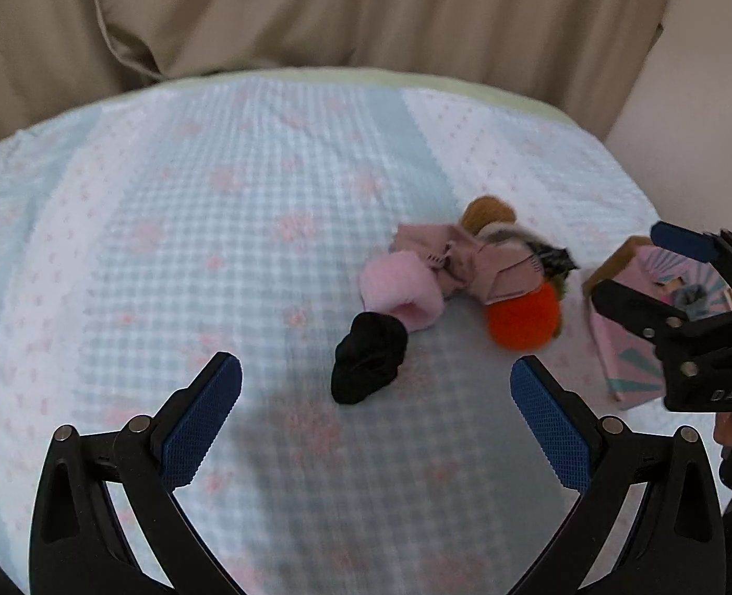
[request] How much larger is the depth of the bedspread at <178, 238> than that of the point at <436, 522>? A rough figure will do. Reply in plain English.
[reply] Roughly 9 cm.
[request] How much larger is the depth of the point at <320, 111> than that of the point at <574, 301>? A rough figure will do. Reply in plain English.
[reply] Roughly 11 cm.
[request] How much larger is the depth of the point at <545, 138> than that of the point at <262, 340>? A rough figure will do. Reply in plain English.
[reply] Roughly 27 cm.
